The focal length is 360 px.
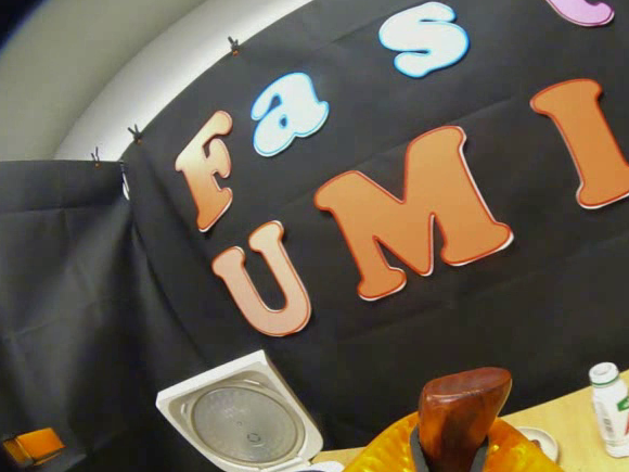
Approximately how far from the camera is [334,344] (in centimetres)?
83.6

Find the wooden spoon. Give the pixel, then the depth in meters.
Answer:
(458,411), 0.085 meters

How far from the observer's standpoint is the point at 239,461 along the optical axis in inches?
19.45

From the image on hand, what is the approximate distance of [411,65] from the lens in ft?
2.274

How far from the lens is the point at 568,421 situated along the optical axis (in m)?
0.417

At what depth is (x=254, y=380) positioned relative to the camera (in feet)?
1.615

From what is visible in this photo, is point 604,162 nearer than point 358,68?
Yes

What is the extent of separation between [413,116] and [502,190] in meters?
0.267

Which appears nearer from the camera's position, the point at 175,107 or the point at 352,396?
the point at 352,396

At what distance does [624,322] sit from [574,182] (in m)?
0.362

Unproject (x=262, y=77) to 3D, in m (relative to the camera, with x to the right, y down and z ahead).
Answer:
(-0.191, -0.508, 0.916)

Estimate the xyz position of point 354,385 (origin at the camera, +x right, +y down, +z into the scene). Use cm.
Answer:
(7.7, 43.4, 82.4)

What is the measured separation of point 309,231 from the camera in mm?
838

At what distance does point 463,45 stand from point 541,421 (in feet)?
3.083

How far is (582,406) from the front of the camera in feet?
1.416

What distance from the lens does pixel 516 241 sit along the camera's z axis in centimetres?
59.7

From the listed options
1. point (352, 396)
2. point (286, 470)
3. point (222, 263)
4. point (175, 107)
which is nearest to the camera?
point (286, 470)

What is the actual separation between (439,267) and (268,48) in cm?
87.0
